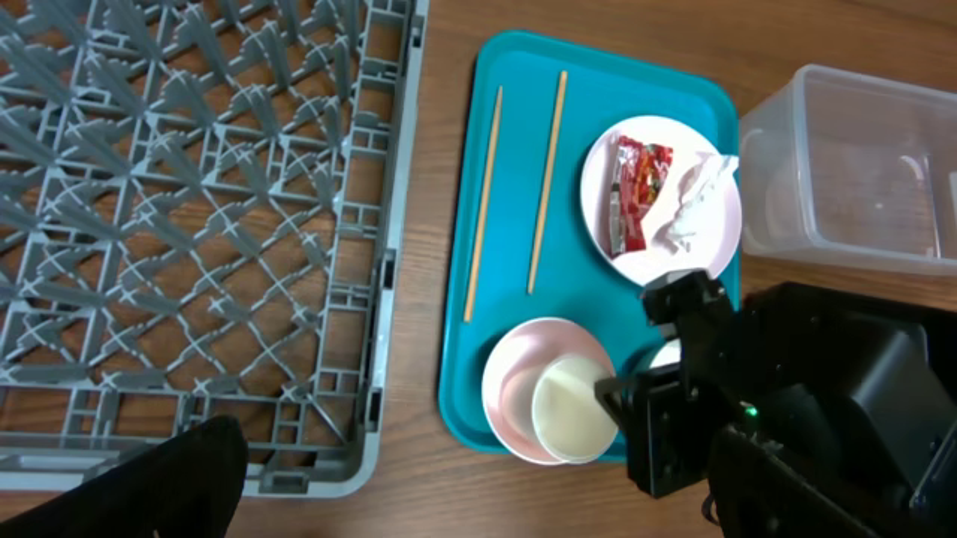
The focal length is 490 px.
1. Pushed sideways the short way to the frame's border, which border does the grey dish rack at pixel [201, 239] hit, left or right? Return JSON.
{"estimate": "left"}
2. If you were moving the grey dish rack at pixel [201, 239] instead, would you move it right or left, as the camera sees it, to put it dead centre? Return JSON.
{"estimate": "right"}
